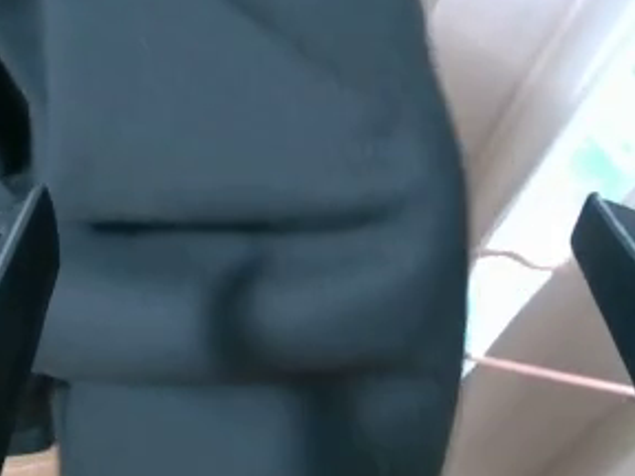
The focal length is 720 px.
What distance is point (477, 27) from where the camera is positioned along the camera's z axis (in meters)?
0.87

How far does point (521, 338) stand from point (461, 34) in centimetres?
37.7

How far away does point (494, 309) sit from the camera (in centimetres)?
85.2

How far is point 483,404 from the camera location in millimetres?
874

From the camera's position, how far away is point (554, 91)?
773mm

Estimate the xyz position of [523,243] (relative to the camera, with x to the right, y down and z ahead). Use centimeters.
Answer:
(23.2, 0.6, 82.4)

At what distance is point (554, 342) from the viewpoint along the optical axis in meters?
0.78

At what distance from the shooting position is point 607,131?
721mm

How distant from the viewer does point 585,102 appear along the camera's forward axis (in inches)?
29.15

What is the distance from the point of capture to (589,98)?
2.412ft

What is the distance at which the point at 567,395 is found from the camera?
0.77 metres

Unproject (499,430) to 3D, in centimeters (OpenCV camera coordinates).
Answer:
(21.6, 23.1, 85.9)

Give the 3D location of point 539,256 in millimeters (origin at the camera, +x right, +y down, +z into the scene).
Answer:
(243, 21, 802)
